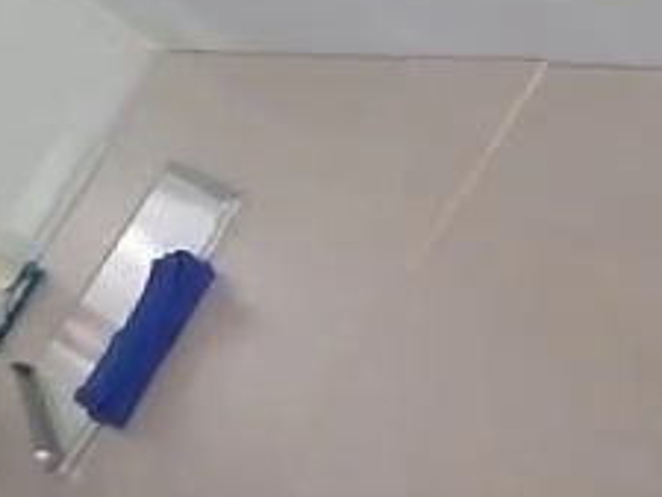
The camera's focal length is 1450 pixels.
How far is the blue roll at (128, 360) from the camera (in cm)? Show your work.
True size ≈ 16.2 cm
Endpoints: (93, 419), (193, 256)
Apparent size = √((193 - 93)² + (419 - 256)²) = 191 px
Depth = focal length · true size / apparent size = 1450 · 16.2 / 191 = 123.0 cm
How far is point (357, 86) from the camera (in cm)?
118.1
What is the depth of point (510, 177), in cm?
83.6
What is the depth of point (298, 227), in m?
1.114
